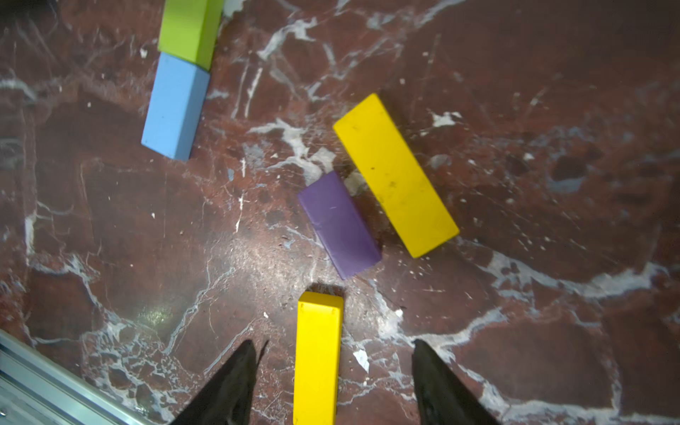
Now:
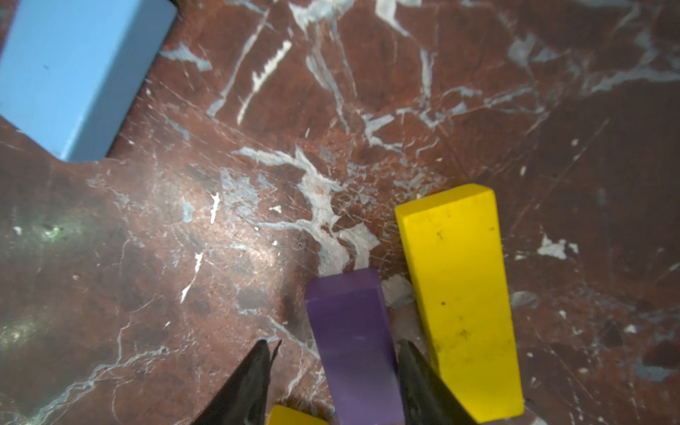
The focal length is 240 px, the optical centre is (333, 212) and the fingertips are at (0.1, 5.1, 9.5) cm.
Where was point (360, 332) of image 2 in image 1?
[332, 204]
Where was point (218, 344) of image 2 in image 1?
[262, 255]
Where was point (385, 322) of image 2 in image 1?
[344, 192]
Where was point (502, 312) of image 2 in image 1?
[410, 161]
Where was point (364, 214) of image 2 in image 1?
[322, 141]
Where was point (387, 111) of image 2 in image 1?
[316, 80]
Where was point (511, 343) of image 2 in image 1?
[425, 181]
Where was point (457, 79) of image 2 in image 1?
[346, 50]
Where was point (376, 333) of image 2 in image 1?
[343, 203]
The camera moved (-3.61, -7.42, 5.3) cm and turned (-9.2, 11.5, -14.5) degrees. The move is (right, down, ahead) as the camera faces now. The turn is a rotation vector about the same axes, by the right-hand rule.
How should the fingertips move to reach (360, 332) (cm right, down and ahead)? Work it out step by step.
Same point in image 1: (332, 204)
Lens distortion: small
With the camera's turn undone = (332, 204) rotated by (9.2, -11.5, 14.5) degrees = (290, 158)
Parallax in y = 158 - 332 = -174 px
Pixels from centre = 158 - 212 = -54 px
Depth = (focal length * move down - pixels from centre * move ahead) / parallax = (240 * (-7.42) - (-54) * 5.3) / (-174) = (-1780.8 - (-286.2)) / (-174) = -1494.6 / (-174) = 8.6 cm
Right of the camera ~ 1.0 cm
Down from the camera ~ 4.0 cm
From the fingertips = (right, down, depth) - fingertips = (1.0, 4.0, 8.6) - (0.1, 5.1, 9.5) = (0.9, -1.1, -0.9) cm
Between the fingers? maybe
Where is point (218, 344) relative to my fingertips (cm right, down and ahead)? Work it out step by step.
Same point in image 1: (262, 255)
Lens distortion: small
With the camera's turn undone = (262, 255) rotated by (9.2, -11.5, 14.5) degrees = (202, 191)
Parallax in y = 191 - 344 = -153 px
Pixels from centre = 191 - 212 = -21 px
Depth = (focal length * move down - pixels from centre * move ahead) / parallax = (240 * (-7.42) - (-21) * 5.3) / (-153) = (-1780.8 - (-111.3)) / (-153) = -1669.5 / (-153) = 10.9 cm
Right of the camera ~ -5.2 cm
Down from the camera ~ 5.6 cm
From the fingertips = (right, down, depth) - fingertips = (-5.2, 5.6, 10.9) - (0.1, 5.1, 9.5) = (-5.3, 0.5, 1.4) cm
Between the fingers? no
